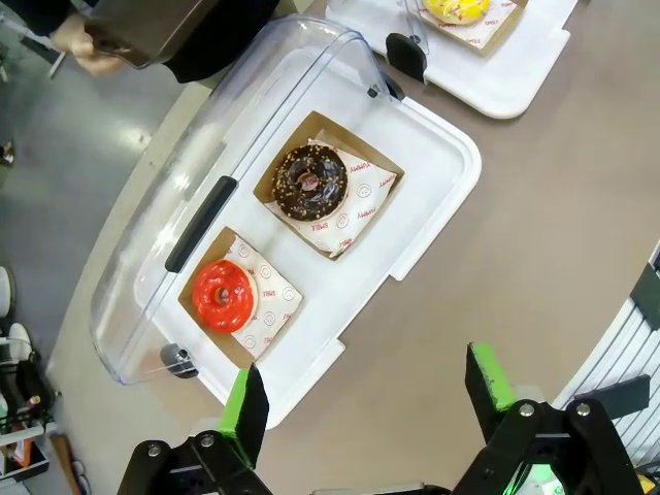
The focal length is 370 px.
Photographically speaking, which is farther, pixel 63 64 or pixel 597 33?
pixel 63 64

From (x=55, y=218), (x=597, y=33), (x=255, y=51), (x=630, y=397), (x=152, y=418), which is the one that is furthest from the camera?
(x=55, y=218)

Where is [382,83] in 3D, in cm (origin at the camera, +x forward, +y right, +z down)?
(39.5, 6.0, -19.3)

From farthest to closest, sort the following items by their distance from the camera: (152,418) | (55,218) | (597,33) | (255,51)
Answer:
(55,218)
(152,418)
(597,33)
(255,51)

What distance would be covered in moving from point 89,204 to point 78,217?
0.403 ft

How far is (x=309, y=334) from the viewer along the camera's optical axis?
0.459 metres

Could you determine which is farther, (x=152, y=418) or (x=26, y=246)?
(x=26, y=246)

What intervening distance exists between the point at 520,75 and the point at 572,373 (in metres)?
0.372

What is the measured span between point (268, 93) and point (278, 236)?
0.222 m

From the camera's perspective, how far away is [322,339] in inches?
17.85

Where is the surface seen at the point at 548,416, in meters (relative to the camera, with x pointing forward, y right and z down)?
(0.086, 0.061, 0.046)

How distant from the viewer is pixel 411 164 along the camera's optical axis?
425 mm

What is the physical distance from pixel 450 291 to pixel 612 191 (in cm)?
24.5

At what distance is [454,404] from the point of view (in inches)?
16.11

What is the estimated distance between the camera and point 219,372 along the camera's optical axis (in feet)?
1.595

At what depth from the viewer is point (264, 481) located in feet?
1.570

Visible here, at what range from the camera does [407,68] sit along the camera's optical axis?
1.366 feet

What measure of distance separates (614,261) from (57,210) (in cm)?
260.5

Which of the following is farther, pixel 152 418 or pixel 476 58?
pixel 152 418

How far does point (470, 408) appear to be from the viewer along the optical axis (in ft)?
1.323

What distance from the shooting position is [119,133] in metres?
1.752

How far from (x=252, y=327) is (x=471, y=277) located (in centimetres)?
28.5

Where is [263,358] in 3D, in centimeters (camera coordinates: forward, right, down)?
(47.5, -8.7, 14.0)
